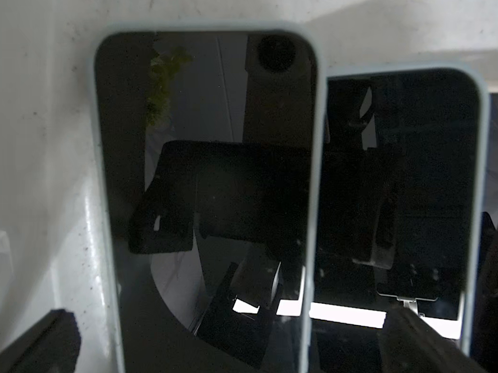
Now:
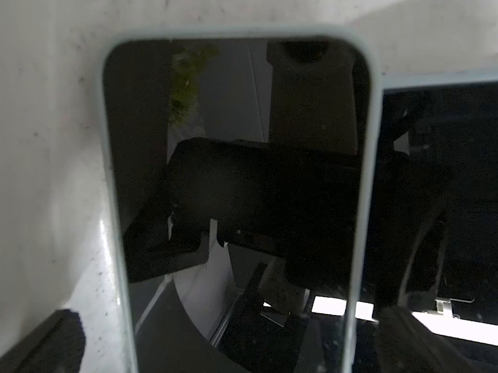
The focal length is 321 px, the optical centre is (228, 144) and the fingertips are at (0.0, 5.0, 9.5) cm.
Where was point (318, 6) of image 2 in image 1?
[278, 10]
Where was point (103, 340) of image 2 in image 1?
[88, 313]
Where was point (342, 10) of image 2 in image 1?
[297, 14]
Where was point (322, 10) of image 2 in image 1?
[281, 13]
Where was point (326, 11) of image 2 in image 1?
[284, 14]
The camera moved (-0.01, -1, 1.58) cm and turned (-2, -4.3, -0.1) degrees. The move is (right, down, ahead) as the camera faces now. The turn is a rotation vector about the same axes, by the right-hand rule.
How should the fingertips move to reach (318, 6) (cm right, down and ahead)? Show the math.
Same point in image 1: (278, 10)
Lens distortion: small
Without the rotation = (278, 10) rotated by (2, 4.3, 0.1) degrees = (304, -5)
Disparity in x = 304 - 318 = -14 px
Pixels from centre = 304 - 228 = 76 px
Depth = (focal length · move right - pixels from centre · move ahead) / disparity = (321 · (-0.01) - 76 · 1.58) / (-14) = (-3.21 - 120.08) / (-14) = -123.29 / (-14) = 8.8 cm
Right of the camera ≈ 2.5 cm
Down from the camera ≈ -3.5 cm
From the fingertips = (right, down, depth) - fingertips = (2.5, -3.5, 8.8) - (0.0, 5.0, 9.5) = (2.5, -8.5, -0.7) cm
Between the fingers? no
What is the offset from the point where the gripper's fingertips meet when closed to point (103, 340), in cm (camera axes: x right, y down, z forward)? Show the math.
Same point in image 1: (88, 313)
Lens distortion: small
Without the rotation = (88, 313) rotated by (2, 4.3, 0.1) degrees = (118, 294)
Disparity in y = 294 - 340 = -46 px
Pixels from centre = 294 - 144 = 150 px
Depth = (focal length · move down - pixels from centre · move ahead) / disparity = (321 · (-1) - 150 · 1.58) / (-46) = (-321 - 237) / (-46) = -558 / (-46) = 12.1 cm
Right of the camera ≈ -4.7 cm
Down from the camera ≈ 7.0 cm
From the fingertips = (right, down, depth) - fingertips = (-4.7, 7.0, 12.1) - (0.0, 5.0, 9.5) = (-4.7, 2.0, 2.6) cm
Between the fingers? no
